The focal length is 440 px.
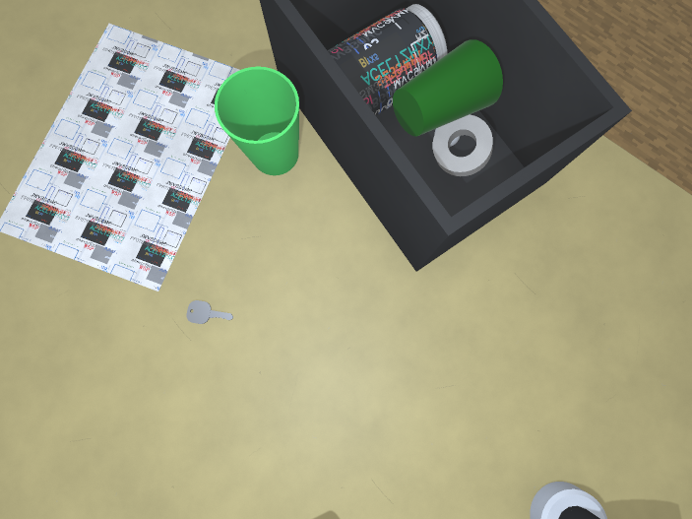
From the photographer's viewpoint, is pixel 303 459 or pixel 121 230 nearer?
pixel 303 459

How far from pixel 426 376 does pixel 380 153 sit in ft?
0.85

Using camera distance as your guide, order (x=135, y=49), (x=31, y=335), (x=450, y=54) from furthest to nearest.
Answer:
(x=135, y=49) → (x=31, y=335) → (x=450, y=54)

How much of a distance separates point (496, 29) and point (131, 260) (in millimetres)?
476

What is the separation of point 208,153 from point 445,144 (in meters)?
0.29

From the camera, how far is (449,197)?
0.54 m

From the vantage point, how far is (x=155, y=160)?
55.0 cm

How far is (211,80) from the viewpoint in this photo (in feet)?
1.88

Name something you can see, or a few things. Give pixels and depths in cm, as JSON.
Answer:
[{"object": "cup", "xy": [261, 116], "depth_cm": 52.0}]

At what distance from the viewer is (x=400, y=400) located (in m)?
0.49

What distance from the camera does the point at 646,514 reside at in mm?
465

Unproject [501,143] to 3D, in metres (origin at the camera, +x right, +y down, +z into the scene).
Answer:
(0.196, -0.146, 0.550)

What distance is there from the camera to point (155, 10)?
23.32 inches

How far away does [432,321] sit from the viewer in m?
0.51

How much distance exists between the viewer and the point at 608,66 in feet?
4.68

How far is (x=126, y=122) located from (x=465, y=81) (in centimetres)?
41.0

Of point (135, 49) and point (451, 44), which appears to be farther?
point (135, 49)

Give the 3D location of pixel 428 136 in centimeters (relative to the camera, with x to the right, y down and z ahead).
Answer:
(10.5, -15.4, 55.2)
